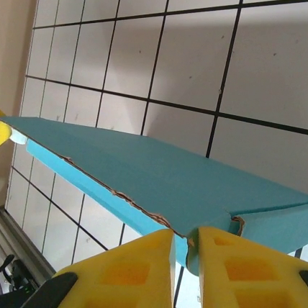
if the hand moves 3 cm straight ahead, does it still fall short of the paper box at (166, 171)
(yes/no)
yes

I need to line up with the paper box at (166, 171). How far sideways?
Estimate: 1.0 cm to the left.

